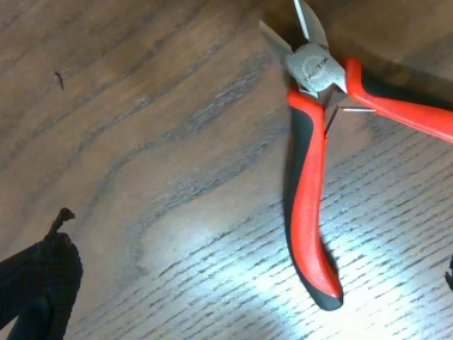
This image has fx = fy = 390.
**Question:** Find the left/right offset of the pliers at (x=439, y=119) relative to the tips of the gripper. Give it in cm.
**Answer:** 5.5 cm to the right.

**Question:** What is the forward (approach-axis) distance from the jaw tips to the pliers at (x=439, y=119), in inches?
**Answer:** 1.5 in.

